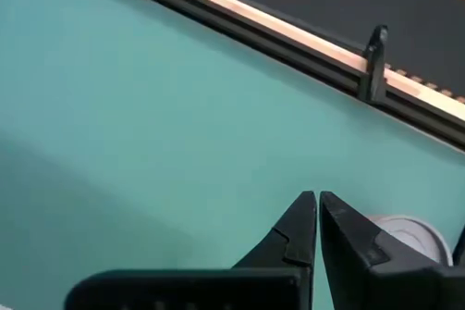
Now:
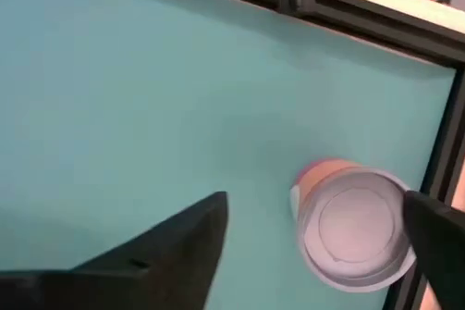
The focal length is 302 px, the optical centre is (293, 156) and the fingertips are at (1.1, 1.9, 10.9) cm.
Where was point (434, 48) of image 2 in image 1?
out of view
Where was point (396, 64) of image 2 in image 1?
[441, 151]
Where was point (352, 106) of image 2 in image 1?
[402, 177]
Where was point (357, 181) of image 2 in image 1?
[405, 226]
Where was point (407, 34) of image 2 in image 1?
[453, 130]
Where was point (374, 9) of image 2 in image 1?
[429, 108]
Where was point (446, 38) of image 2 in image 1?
out of view
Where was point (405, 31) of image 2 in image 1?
[452, 128]
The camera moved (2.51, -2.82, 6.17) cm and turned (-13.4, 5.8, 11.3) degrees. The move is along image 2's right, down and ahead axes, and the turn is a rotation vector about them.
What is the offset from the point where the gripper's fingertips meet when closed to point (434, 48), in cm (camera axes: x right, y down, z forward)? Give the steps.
In image 1: out of view, so can't triangulate
Depth: about 22.3 cm
Right of the camera: about 10.5 cm
Down from the camera: about -8.1 cm
From the fingertips = (right, down, depth) - fingertips = (10.5, -8.1, 22.3) - (1.1, 1.9, 10.9) = (9.4, -10.0, 11.4) cm
Between the fingers? no
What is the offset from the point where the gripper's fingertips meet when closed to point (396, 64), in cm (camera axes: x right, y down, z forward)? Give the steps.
In image 1: (441, 151)
Lens distortion: small
With the camera's turn undone = (441, 151) rotated by (13.4, -5.8, -11.3) degrees = (399, 55)
Shift in y = 55 - 64 = -9 px, too small to triangulate
Depth: about 23.1 cm
Right of the camera = (x - centre x) * depth / focal length = (396 - 293) * 23.1 / 302 = 7.9 cm
Down from the camera = (y - centre y) * depth / focal length = (64 - 156) * 23.1 / 302 = -7.0 cm
From the fingertips = (right, down, depth) - fingertips = (7.9, -7.0, 23.1) - (1.1, 1.9, 10.9) = (6.8, -8.9, 12.2) cm
Between the fingers? no
